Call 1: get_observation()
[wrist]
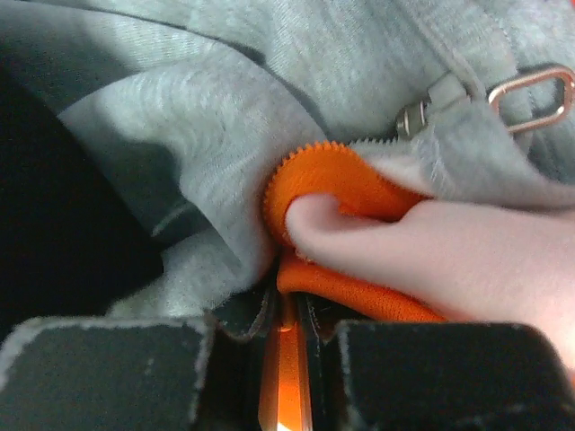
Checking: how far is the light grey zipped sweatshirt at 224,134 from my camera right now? 4.2 inches.
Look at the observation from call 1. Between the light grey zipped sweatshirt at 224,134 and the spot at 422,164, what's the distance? 2.3 inches.
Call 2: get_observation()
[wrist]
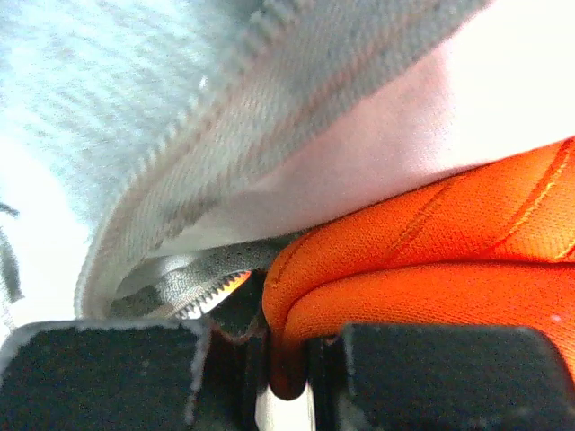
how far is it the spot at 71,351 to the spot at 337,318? 1.7 inches.
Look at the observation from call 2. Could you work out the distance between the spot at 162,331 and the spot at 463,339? 1.1 inches.
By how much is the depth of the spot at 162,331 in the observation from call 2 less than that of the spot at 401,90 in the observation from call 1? 3.1 inches.
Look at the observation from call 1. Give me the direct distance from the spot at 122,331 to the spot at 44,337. 0.3 inches.
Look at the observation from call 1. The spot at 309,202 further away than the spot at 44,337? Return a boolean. True
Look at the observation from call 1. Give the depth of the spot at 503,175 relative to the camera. 3.7 inches.
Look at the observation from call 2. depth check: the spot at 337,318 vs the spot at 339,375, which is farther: The spot at 337,318.
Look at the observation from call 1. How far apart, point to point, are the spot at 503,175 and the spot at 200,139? 3.5 inches.
